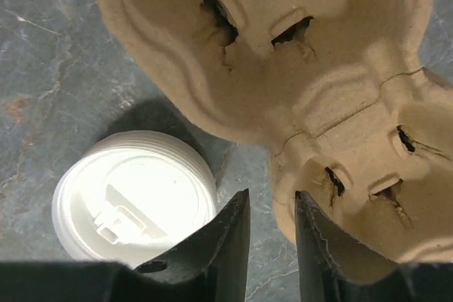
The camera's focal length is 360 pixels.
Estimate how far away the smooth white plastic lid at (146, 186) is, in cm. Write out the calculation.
True size ≈ 9.5 cm
Edges: (61, 242), (197, 154)
Size in pixels = √((197 - 61)² + (242 - 154)²) = 162 px
Depth = focal length × true size / size in pixels = 360 × 9.5 / 162 = 21.1 cm
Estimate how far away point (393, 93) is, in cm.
14.9
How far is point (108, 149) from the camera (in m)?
0.193
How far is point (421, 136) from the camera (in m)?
0.185
